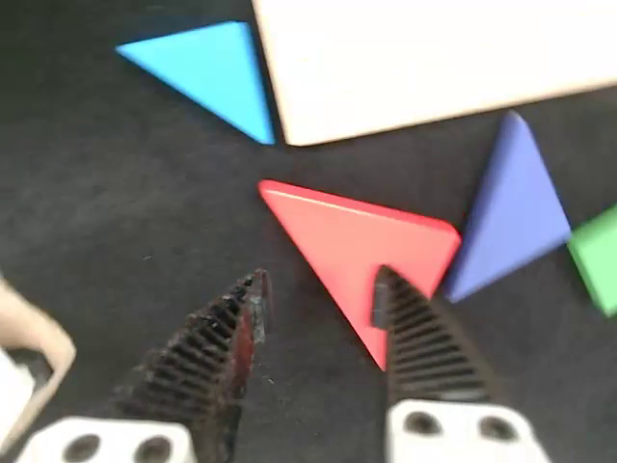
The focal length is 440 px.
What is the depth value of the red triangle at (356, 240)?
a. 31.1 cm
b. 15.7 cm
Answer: b.
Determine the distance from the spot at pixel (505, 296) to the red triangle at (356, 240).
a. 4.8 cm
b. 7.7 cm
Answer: b.
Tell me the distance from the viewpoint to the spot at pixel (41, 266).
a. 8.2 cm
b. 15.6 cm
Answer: b.
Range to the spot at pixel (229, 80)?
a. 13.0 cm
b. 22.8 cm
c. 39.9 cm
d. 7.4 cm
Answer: a.
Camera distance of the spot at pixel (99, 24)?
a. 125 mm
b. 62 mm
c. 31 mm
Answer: a.
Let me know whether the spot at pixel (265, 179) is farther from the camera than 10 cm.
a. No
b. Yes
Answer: b.
